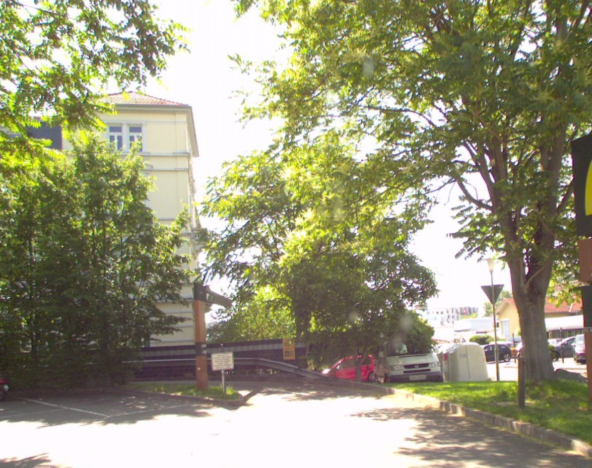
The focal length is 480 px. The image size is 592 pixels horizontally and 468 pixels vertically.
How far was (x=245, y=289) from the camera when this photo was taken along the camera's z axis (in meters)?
22.9

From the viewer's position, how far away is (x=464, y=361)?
56.2 feet

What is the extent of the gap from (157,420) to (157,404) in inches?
114

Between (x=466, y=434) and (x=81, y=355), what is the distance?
14033 mm

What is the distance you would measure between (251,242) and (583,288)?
531 inches

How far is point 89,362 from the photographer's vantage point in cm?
1695

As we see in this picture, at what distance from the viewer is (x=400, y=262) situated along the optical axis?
1743 centimetres

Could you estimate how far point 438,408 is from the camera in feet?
29.8

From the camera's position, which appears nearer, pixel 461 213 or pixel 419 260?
pixel 461 213

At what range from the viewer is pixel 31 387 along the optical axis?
16311mm

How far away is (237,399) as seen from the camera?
39.5 feet

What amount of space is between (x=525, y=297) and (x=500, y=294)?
8.01 m

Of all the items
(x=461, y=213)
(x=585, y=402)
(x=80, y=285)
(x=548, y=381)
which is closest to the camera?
(x=585, y=402)

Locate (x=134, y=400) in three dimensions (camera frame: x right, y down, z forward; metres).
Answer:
(-4.84, 4.93, 13.92)

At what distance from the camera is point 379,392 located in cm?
1243

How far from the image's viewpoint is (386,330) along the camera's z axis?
15.4 meters

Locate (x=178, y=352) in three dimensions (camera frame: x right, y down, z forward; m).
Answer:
(-5.15, 5.15, 20.68)

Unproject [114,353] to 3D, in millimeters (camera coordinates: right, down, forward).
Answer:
(-6414, 4196, 16694)

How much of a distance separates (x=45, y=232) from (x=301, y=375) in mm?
10227

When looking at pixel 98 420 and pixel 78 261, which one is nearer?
pixel 98 420

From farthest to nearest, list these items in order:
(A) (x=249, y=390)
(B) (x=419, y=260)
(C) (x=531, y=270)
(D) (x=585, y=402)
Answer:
1. (B) (x=419, y=260)
2. (A) (x=249, y=390)
3. (C) (x=531, y=270)
4. (D) (x=585, y=402)

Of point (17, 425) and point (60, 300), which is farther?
point (60, 300)

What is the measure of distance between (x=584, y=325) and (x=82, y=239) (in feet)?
46.7
